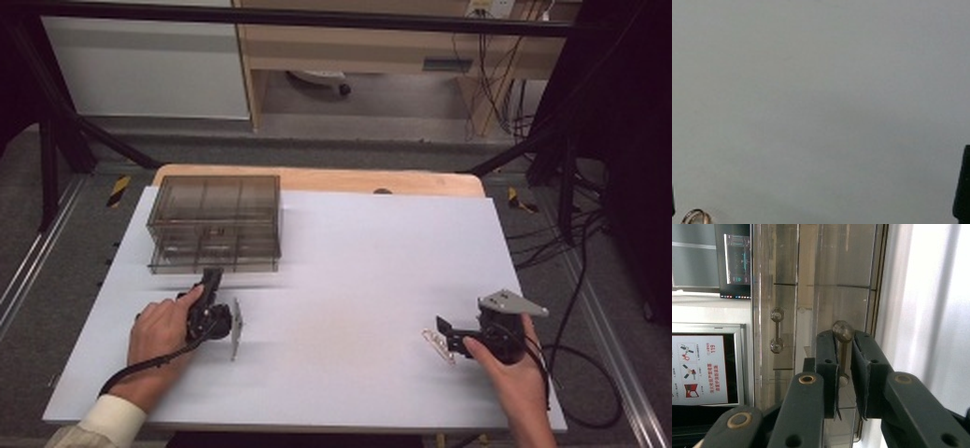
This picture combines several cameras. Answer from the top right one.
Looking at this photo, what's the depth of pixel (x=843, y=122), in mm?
approx. 180 mm
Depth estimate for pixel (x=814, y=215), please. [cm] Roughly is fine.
approx. 14 cm
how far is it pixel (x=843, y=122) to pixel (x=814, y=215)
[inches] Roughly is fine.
approx. 2 in
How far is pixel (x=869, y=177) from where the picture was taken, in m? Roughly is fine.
approx. 0.16 m
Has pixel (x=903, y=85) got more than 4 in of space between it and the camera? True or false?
true
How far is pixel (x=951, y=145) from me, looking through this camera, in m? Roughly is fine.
approx. 0.17 m
